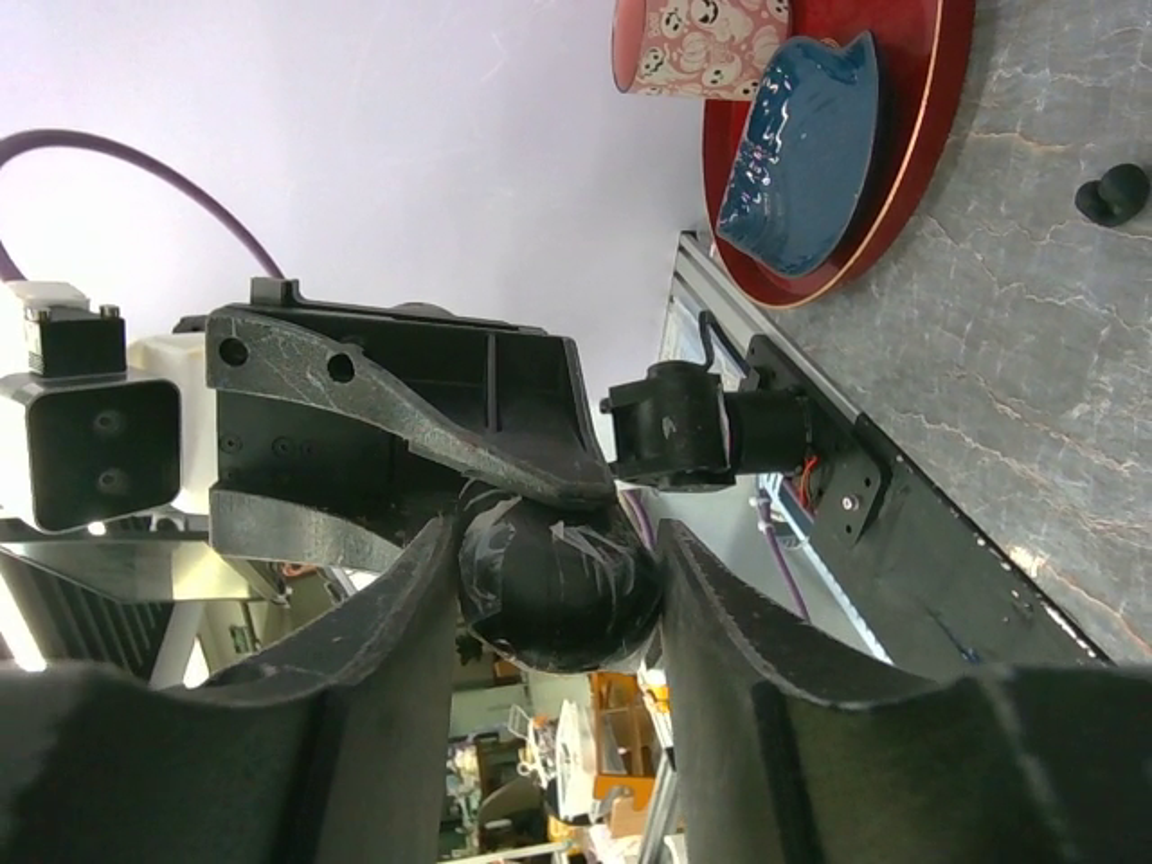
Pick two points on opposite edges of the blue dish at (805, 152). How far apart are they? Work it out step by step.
Actual size ≈ 14.5 cm
Opposite edges: (770, 266), (839, 49)
Size in the image = √((839 − 770)² + (266 − 49)²) = 228 px
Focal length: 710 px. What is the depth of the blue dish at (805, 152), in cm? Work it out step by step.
Depth = focal length × actual size ÷ size in the image = 710 × 14.5 ÷ 228 = 45.2 cm
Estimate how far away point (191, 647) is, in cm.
509.7
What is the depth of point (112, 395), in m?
0.20
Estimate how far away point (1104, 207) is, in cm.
29.1
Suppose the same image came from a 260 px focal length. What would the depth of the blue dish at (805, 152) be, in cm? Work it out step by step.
Depth = focal length × actual size ÷ size in the image = 260 × 14.5 ÷ 228 = 16.5 cm
